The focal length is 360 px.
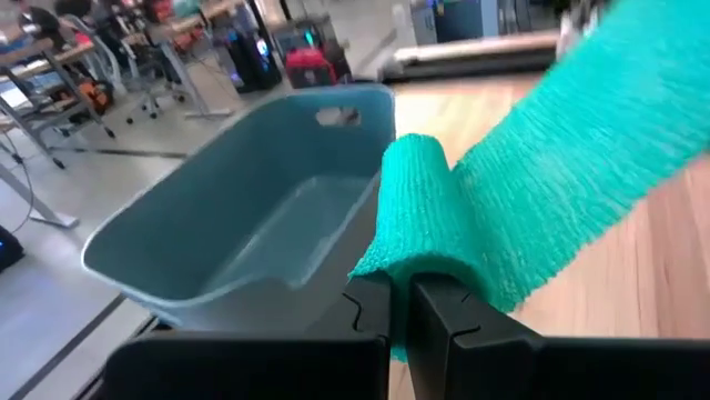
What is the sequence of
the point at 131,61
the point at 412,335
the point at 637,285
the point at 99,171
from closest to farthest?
the point at 412,335 < the point at 637,285 < the point at 99,171 < the point at 131,61

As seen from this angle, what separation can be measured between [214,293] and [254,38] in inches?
137.75

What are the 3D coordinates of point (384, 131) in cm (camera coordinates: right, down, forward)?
(2.8, -7.4, 37.4)

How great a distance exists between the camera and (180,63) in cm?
300.5

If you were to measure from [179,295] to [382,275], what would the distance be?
1.083ft

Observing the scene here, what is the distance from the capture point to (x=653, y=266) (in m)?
0.26

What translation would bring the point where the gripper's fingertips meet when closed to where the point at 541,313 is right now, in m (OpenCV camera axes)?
(0.125, 0.062, 0.151)

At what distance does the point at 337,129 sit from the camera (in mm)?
415

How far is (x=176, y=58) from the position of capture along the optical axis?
2983mm

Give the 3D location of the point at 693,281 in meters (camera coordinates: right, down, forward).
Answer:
(0.234, 0.055, 0.248)

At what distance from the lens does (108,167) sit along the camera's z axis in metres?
2.96

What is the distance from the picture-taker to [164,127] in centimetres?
337.7

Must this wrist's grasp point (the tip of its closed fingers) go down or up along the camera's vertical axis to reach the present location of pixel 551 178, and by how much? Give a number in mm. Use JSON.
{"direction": "up", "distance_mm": 28}

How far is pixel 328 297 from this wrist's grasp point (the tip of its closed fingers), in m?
0.19

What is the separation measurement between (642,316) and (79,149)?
4.46 meters

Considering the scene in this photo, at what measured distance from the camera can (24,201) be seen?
2.69 meters

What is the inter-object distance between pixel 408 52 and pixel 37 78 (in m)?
4.27

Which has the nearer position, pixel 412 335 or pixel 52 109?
pixel 412 335

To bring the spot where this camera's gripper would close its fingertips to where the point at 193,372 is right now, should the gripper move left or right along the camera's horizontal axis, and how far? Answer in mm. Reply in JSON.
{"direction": "left", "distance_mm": 26}

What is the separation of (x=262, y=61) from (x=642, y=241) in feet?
11.35

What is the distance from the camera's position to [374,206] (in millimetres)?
324

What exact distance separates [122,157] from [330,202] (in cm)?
329.9

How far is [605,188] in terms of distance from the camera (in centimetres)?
11.6

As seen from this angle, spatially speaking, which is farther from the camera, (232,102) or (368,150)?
(232,102)

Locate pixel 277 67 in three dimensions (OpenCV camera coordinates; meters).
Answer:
(-0.742, -1.269, 3.356)

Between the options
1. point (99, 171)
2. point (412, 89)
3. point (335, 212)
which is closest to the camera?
point (335, 212)

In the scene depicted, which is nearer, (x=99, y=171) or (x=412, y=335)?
(x=412, y=335)
